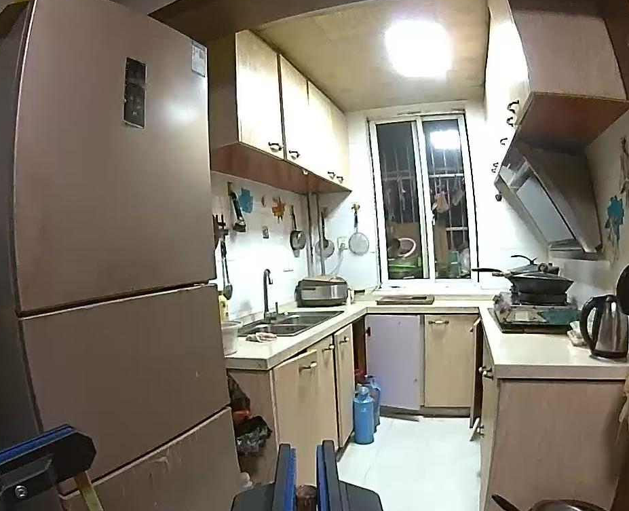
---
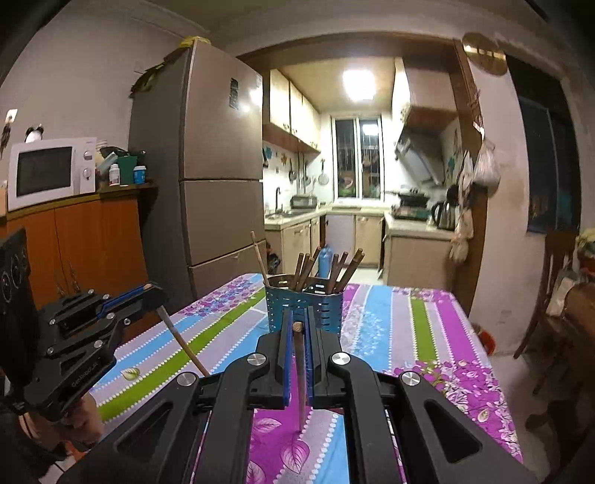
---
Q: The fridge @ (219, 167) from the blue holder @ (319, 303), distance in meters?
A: ~0.810 metres
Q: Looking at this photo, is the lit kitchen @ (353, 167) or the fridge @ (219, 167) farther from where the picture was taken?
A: the lit kitchen
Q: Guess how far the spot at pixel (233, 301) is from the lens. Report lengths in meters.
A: ~0.647 metres
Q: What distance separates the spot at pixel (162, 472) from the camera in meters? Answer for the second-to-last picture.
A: ~0.794 metres
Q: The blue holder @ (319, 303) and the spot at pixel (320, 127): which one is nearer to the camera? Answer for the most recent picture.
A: the blue holder @ (319, 303)
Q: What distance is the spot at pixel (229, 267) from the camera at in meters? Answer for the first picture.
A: ~2.250 metres
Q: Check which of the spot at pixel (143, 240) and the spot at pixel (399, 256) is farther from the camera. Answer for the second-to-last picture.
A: the spot at pixel (399, 256)
